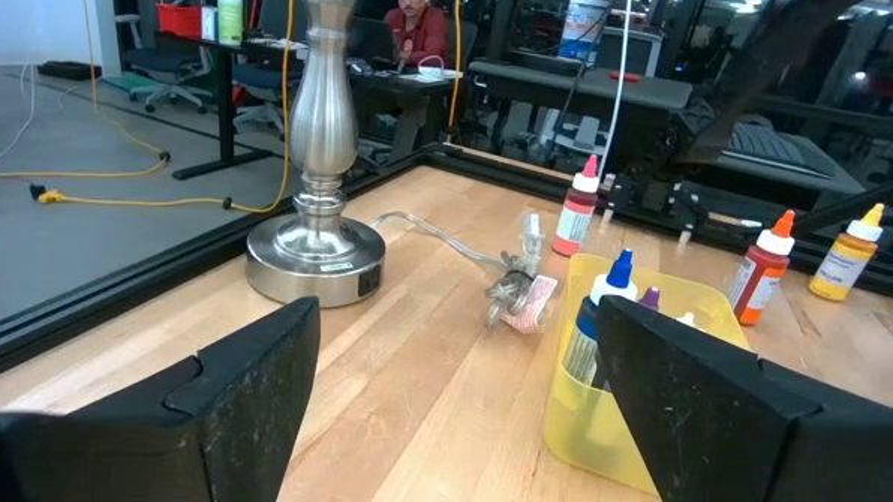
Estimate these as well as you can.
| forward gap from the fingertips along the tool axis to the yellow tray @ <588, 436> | 12.1 cm. |
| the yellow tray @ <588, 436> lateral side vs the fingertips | Right. |
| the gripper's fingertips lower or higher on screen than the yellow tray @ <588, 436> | Higher. |
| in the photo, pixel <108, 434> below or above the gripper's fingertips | Below. |
